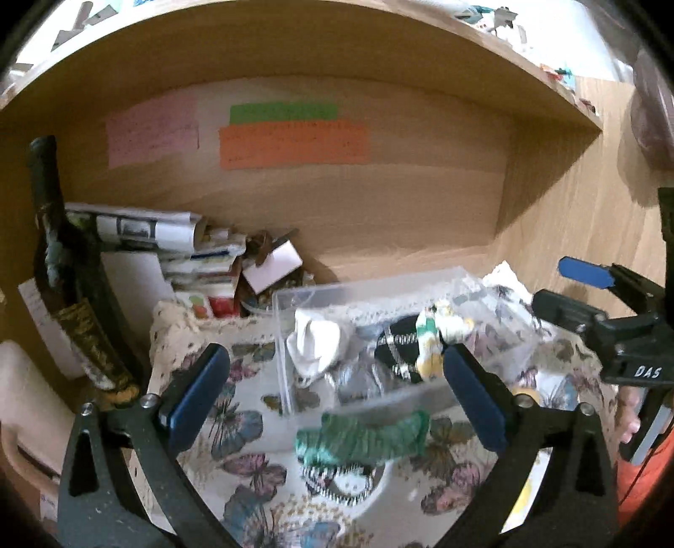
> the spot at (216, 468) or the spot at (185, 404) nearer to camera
The spot at (185, 404)
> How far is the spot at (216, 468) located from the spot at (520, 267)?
Approx. 582 mm
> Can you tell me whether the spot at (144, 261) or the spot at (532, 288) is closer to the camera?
The spot at (144, 261)
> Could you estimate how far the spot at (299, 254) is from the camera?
Approx. 400 mm
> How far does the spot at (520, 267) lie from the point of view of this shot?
Approx. 435 mm
